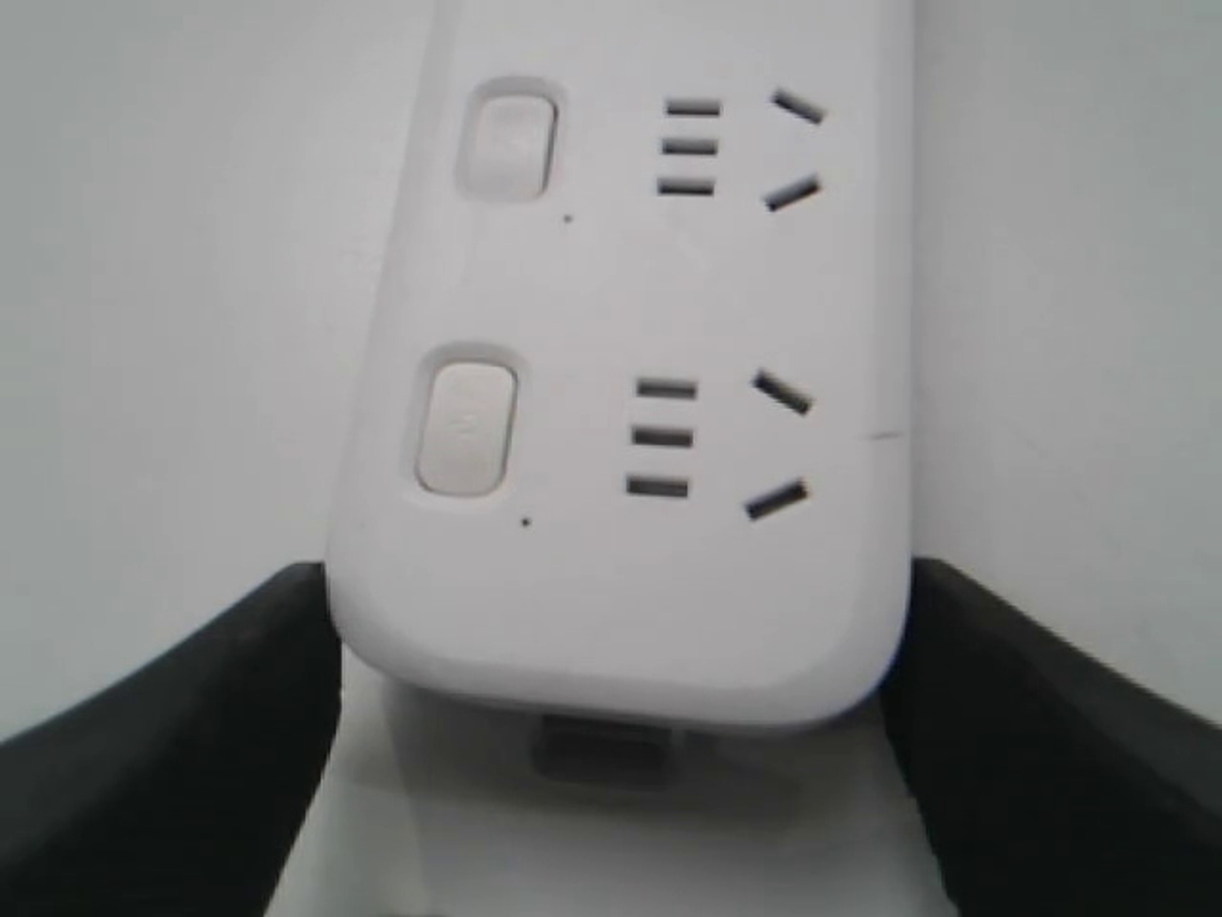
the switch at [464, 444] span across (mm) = 11
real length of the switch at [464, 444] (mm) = 17
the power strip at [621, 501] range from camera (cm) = 11.2
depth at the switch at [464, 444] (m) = 0.117
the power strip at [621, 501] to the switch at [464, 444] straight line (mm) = 21
